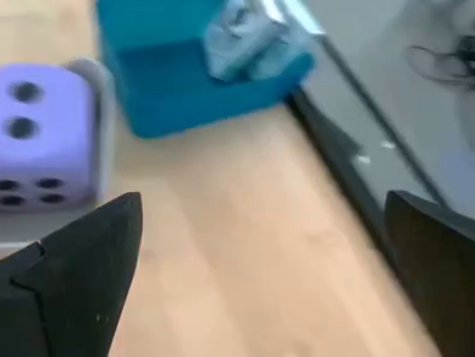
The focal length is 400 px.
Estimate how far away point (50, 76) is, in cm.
26.5
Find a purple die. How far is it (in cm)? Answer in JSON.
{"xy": [22, 132], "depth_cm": 24.1}
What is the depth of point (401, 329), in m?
0.338
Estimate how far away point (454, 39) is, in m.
2.276
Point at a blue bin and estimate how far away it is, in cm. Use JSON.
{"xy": [153, 20], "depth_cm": 39.4}
